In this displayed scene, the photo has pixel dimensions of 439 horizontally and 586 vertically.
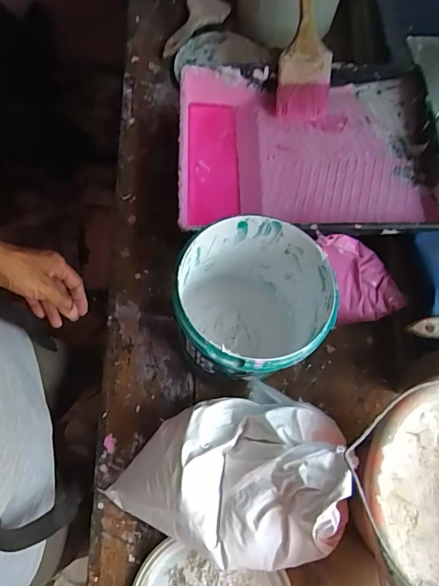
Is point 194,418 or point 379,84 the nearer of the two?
point 194,418

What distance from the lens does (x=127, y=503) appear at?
480mm

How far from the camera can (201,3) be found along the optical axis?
0.856 meters

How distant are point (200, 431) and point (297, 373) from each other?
0.194 m

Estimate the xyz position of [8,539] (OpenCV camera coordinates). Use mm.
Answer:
(-169, 197, 327)

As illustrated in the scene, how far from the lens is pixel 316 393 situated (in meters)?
0.586

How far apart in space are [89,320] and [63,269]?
32.06 inches

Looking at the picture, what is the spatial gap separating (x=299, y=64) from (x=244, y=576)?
71.2 centimetres

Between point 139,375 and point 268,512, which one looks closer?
point 268,512

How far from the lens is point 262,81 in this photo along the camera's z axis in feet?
2.351

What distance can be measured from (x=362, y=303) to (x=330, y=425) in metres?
0.190

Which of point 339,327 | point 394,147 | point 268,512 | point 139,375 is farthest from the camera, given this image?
point 394,147

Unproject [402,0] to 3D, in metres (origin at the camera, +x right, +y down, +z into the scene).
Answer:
(0.298, -0.477, 0.788)

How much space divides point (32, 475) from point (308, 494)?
0.257m

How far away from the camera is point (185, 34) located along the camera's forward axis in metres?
0.797

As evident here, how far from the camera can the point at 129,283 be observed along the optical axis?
0.623 meters

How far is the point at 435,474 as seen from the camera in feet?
1.706

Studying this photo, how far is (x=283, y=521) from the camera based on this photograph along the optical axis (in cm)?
42.2

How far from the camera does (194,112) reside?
2.452 feet

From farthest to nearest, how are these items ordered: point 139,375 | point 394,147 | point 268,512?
point 394,147 > point 139,375 > point 268,512

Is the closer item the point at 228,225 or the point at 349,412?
the point at 228,225

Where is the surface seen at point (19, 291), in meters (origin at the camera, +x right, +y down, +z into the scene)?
(-0.211, -0.002, 0.452)

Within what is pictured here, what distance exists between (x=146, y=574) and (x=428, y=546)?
0.316 meters
